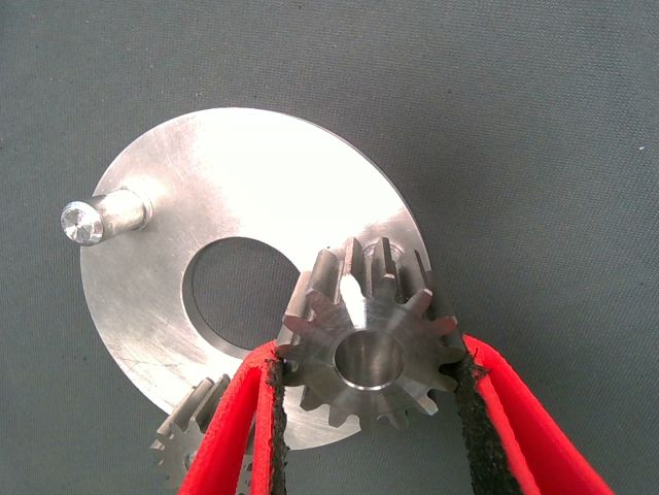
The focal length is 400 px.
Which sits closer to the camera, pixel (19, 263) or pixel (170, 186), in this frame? Pixel (170, 186).
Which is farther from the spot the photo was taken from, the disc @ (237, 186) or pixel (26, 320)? Pixel (26, 320).
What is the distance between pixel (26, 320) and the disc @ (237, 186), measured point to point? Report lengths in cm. 12.6 centimetres.
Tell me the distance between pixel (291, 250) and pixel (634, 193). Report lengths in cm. 11.3 centimetres.
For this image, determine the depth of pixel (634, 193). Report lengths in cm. 12.5 centimetres.
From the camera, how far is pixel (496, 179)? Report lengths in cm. 12.9 centimetres.
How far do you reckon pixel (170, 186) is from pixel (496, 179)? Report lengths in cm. 11.3 centimetres.
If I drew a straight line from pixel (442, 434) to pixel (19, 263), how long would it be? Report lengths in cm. 19.5 centimetres.
